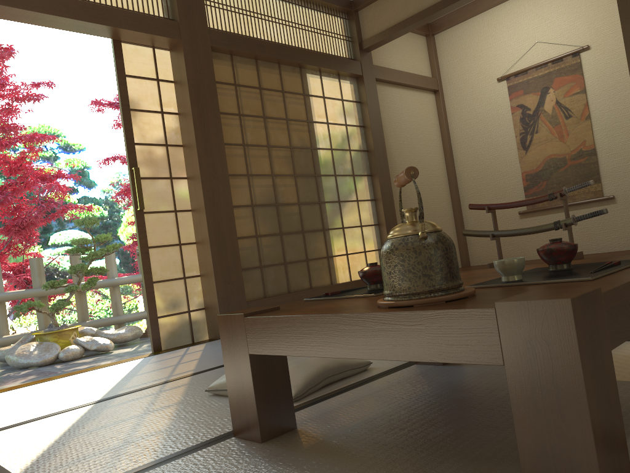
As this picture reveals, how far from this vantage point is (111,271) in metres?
6.30

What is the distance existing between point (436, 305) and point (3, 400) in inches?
97.6

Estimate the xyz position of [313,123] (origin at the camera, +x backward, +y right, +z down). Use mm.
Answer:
(-5023, -14, -1039)

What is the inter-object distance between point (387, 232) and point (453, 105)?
1987 mm

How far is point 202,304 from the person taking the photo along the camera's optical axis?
4117 millimetres

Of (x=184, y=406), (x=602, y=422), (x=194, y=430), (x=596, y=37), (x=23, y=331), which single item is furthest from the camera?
(x=23, y=331)

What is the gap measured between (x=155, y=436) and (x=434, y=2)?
450cm

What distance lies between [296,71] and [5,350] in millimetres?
3772

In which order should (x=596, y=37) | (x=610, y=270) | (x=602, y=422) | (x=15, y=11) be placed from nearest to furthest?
(x=602, y=422), (x=610, y=270), (x=15, y=11), (x=596, y=37)

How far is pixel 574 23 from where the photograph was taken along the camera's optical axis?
5.34 m

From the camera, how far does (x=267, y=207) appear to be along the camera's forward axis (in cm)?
453

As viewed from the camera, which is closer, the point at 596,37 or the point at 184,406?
the point at 184,406

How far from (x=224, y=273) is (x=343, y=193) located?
1.63 meters

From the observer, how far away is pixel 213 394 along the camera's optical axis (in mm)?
2143

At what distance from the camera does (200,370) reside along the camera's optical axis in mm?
2734

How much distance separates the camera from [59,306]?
508 cm

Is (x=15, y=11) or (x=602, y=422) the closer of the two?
(x=602, y=422)

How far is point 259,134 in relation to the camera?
4570 mm

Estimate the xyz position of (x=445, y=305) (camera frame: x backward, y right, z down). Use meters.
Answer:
(-1.07, 0.26, 0.14)

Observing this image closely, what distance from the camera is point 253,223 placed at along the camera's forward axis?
14.4 ft

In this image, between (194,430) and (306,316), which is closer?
(306,316)

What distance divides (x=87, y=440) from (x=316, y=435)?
31.2 inches

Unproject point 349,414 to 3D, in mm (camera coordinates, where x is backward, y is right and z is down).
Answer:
(-1614, 101, 525)
